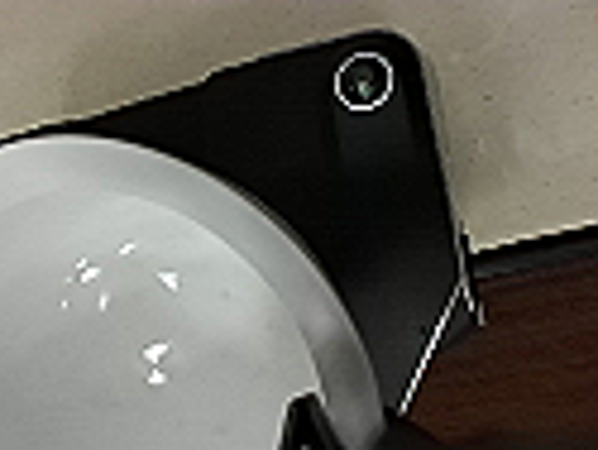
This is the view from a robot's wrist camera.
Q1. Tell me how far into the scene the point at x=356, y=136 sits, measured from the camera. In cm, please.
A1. 41.4 centimeters

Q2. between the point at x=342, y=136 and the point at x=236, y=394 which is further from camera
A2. the point at x=342, y=136

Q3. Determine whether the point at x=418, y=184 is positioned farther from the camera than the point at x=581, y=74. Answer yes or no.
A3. no

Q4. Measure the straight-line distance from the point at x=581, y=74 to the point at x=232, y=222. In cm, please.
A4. 59.6 centimeters

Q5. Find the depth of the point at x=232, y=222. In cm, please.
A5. 16.5 centimeters

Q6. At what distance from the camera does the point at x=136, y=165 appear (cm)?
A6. 15.8 centimeters

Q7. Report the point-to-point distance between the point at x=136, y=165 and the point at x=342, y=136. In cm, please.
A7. 28.5 centimeters

